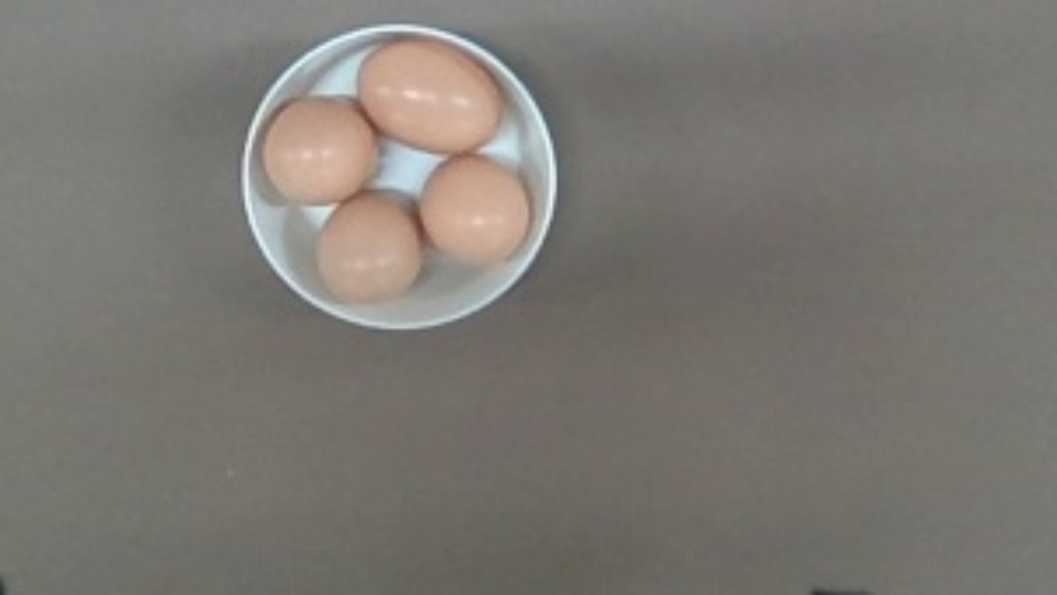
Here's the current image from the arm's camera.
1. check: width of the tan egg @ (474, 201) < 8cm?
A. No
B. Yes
B
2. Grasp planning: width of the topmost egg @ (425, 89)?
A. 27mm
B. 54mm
B
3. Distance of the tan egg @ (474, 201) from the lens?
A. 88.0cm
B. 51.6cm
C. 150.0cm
B
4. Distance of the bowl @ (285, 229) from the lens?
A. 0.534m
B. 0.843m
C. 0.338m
A
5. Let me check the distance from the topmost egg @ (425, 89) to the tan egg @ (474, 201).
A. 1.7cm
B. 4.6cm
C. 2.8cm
B
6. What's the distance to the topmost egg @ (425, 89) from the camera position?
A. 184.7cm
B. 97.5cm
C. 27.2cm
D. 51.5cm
D
